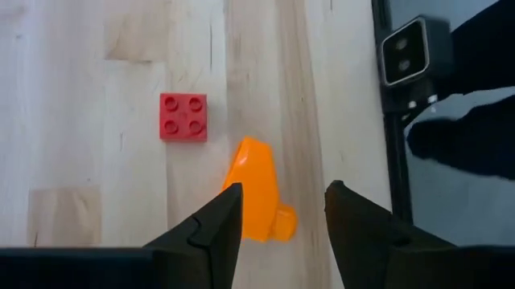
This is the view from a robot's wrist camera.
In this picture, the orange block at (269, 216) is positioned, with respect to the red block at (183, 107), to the right.
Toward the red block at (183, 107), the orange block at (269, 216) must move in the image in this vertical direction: up.
